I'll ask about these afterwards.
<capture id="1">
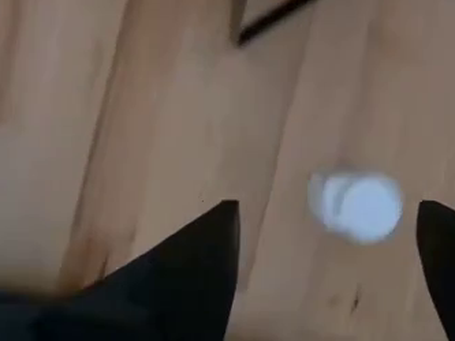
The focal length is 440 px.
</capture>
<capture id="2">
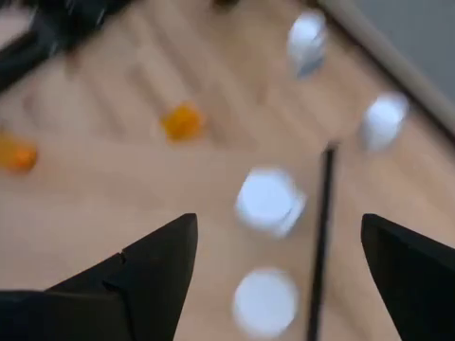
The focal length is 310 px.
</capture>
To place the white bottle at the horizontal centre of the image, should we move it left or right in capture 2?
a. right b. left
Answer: b.
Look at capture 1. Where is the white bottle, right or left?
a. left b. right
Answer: b.
